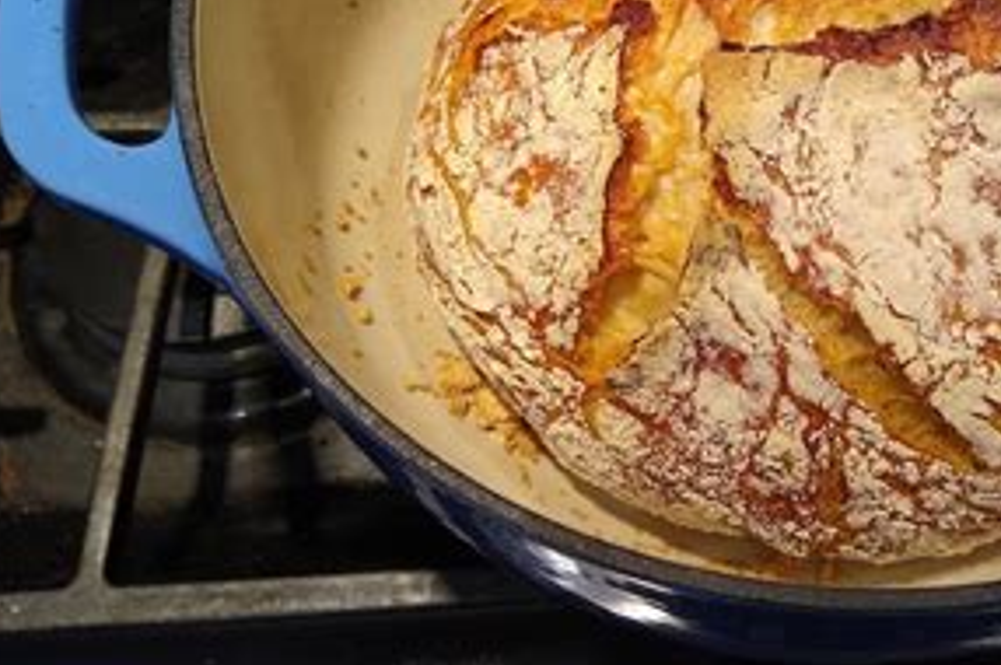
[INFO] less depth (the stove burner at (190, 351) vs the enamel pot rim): enamel pot rim
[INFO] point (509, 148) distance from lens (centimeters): 50.0
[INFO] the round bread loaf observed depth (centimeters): 47.4
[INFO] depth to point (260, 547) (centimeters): 52.8
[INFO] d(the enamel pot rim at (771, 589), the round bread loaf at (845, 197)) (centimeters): 9.4
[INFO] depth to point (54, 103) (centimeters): 46.4
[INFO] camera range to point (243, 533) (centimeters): 53.2
